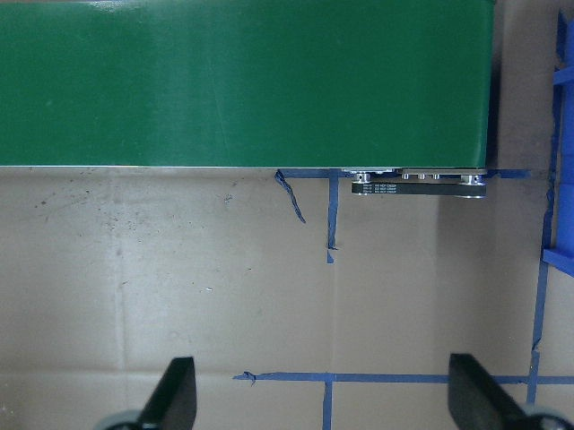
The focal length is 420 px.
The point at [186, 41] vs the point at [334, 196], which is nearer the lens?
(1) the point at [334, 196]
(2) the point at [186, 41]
(2)
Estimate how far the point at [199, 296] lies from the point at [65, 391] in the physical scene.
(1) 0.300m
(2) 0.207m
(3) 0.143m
(2)
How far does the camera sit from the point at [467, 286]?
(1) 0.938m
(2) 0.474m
(2)
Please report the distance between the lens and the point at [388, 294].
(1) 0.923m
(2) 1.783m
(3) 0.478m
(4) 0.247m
(3)
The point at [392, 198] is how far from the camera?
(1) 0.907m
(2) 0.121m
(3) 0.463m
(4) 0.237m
(3)
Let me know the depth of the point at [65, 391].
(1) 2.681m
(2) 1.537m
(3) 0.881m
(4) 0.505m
(4)
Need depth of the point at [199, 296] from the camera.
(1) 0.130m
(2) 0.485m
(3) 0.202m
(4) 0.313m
(2)
